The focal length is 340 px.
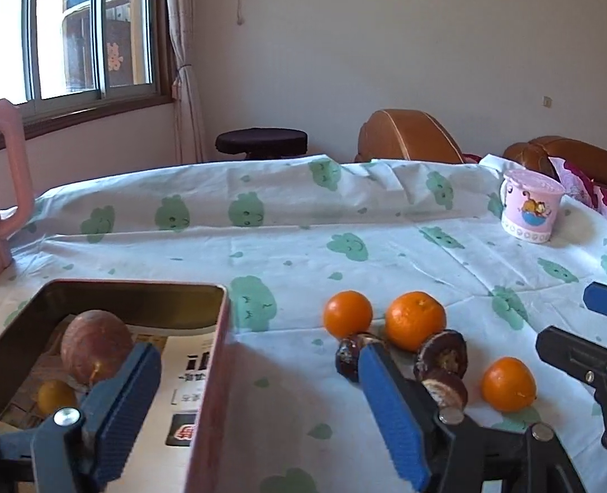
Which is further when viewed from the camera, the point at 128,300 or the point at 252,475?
the point at 128,300

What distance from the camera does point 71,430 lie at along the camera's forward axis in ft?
0.186

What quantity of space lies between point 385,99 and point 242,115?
106.1 centimetres

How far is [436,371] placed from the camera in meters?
0.179

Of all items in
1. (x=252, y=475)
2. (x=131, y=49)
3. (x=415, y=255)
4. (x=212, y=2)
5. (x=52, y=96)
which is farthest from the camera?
(x=212, y=2)

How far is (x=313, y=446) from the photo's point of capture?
16.1 centimetres

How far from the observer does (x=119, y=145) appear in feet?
5.131

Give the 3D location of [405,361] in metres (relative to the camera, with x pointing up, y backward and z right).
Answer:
(-0.079, -0.222, 0.073)

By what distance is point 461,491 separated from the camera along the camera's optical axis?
50 mm

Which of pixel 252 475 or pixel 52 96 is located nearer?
pixel 252 475

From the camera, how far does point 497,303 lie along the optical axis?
0.904ft

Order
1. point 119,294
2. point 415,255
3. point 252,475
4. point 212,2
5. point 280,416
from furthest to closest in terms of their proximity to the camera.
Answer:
point 212,2 → point 415,255 → point 119,294 → point 280,416 → point 252,475

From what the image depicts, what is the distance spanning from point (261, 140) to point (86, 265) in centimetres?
179.3

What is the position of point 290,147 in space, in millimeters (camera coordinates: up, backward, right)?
(607, -2035, -71)

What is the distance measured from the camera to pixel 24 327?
6.79 inches

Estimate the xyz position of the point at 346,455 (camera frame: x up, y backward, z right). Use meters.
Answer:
(-0.110, -0.157, 0.026)

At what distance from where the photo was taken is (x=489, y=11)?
187.5 cm

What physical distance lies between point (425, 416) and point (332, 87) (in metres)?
2.518

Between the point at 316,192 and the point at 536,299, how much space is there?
0.296 meters

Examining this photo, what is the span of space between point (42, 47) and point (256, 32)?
5.094 feet

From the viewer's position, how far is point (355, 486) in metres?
0.140

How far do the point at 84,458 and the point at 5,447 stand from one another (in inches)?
0.95
